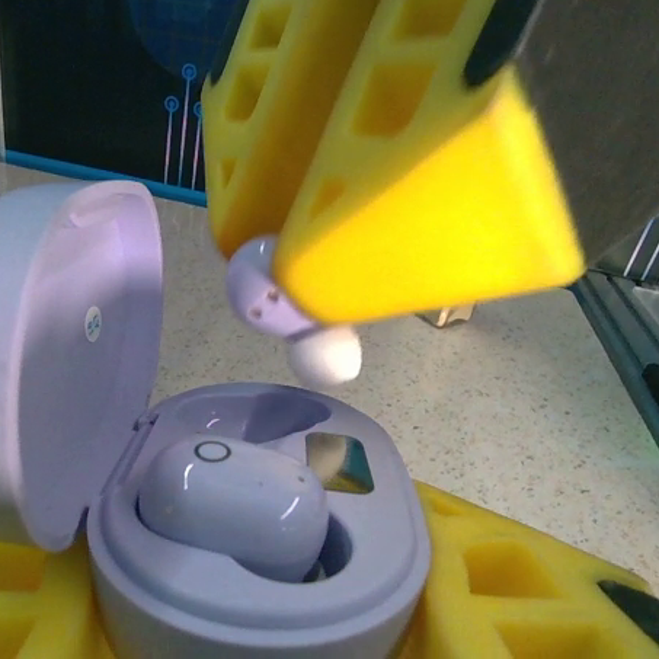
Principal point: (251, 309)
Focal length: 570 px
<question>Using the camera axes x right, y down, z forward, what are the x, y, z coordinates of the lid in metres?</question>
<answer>(-0.022, 0.006, 0.059)</answer>
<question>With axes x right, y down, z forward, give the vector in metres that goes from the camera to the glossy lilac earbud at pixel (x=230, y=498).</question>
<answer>(-0.002, 0.019, 0.058)</answer>
